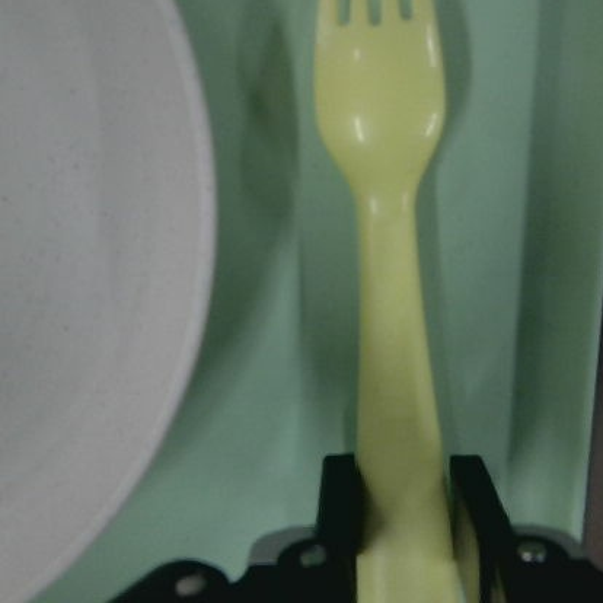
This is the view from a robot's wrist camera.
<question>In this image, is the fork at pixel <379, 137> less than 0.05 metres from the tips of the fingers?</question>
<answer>No.</answer>
